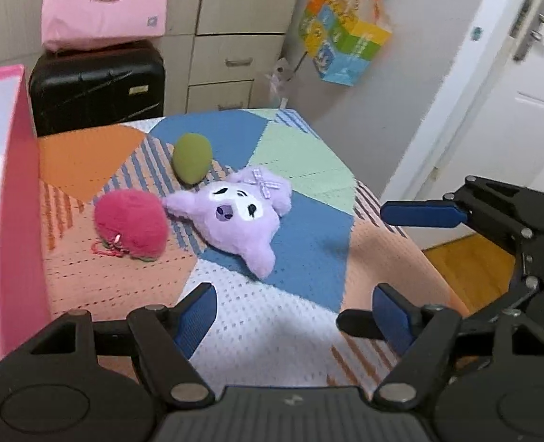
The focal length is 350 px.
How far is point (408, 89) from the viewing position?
0.752 metres

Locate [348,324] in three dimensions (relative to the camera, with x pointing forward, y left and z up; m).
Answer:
(0.171, -0.038, -0.053)

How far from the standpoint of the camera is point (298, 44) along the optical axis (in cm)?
110.2

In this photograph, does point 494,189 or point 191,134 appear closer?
point 494,189

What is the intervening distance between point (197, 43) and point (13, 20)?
22.97 inches

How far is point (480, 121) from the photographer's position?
77.2 cm

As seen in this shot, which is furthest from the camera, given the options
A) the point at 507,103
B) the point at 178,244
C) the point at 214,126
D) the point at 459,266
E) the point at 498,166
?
the point at 459,266

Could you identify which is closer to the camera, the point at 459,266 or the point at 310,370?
the point at 310,370

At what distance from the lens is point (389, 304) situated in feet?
0.406

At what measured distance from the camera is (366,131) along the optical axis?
915 millimetres

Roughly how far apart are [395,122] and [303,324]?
696 millimetres

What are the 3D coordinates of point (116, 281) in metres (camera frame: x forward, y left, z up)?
(0.253, 0.120, -0.047)

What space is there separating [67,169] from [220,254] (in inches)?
7.25

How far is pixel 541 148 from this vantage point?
105.0 cm

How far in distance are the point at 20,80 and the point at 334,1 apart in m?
0.788

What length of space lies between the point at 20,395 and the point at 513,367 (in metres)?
0.102

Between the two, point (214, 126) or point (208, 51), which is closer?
point (214, 126)

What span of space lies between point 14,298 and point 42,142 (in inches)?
10.30

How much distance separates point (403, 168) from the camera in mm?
856

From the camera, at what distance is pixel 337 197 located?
1.246 feet

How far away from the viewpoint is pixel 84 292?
239 mm

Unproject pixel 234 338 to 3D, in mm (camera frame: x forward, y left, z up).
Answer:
(248, 27, -85)

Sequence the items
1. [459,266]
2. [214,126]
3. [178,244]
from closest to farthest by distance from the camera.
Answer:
[178,244], [214,126], [459,266]
